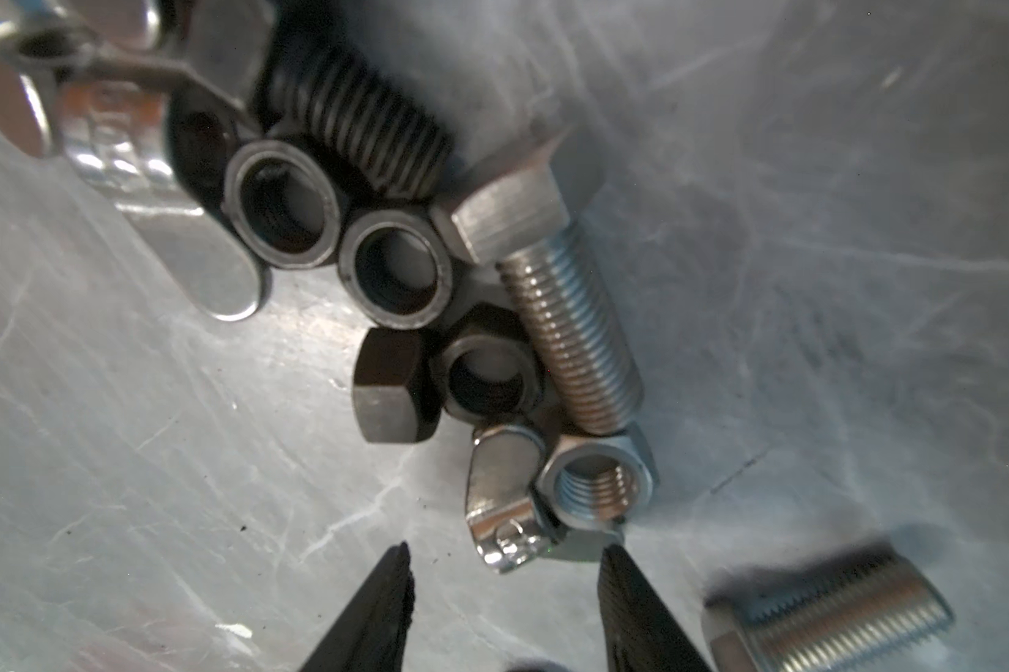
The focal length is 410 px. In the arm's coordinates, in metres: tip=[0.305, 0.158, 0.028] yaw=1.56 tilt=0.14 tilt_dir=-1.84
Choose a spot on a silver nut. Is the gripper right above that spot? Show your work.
Silver nut: pixel (598, 477)
Spot straight below the gripper: (501, 568)
Offset right in the image ≈ 0.021 m
Offset up in the image ≈ 0.021 m
Image right, in the arm's axes = (cos(yaw), sin(yaw)) = (cos(1.56), sin(1.56)) = (0.011, 1.000)
Image up, in the arm's axes = (-sin(yaw), cos(yaw)) = (-1.000, 0.011)
Move = offset right × image right + offset up × image up = 0.021 × (0.011, 1.000) + 0.021 × (-1.000, 0.011) = (-0.021, 0.021) m
New position = tip + move = (0.305, 0.158) + (-0.021, 0.021) = (0.284, 0.179) m
Distance to move = √((-0.021)² + 0.021²) = 0.030 m
Lined up (within 0.02 m)? 0.030 ≥ 0.02, so no
